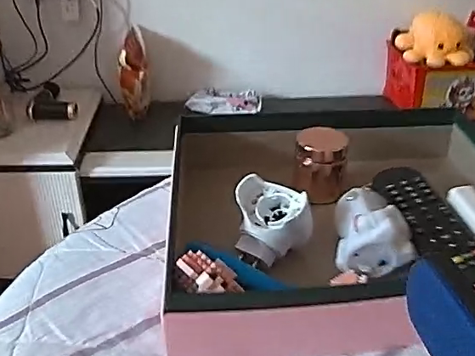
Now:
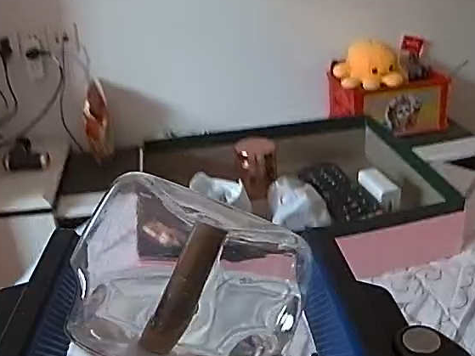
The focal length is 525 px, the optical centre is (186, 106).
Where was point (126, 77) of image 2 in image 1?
[169, 26]
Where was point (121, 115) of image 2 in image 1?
[160, 66]
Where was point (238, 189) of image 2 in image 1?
[299, 199]
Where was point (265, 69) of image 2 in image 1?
[321, 31]
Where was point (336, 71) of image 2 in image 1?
[398, 42]
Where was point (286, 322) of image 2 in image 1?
moved
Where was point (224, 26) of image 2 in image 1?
out of view
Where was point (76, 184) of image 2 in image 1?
[103, 141]
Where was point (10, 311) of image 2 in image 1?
on the gripper
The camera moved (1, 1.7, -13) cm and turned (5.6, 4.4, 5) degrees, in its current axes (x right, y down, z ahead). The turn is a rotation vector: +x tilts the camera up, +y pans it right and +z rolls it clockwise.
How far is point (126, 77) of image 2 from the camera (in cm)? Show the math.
Match in image 1: (169, 26)
Lens distortion: small
With the camera's turn undone = (169, 26) rotated by (-5.6, -4.4, -5) degrees = (124, 81)
Parallax in y = 81 − 77 = 4 px, too small to triangulate
Estimated depth ≈ 150.9 cm
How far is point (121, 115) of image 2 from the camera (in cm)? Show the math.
Match in image 1: (160, 66)
Lens distortion: small
With the camera's turn undone = (160, 66) rotated by (-5.6, -4.4, -5) degrees = (118, 121)
Parallax in y = 121 − 115 = 6 px, too small to triangulate
Estimated depth ≈ 153.9 cm
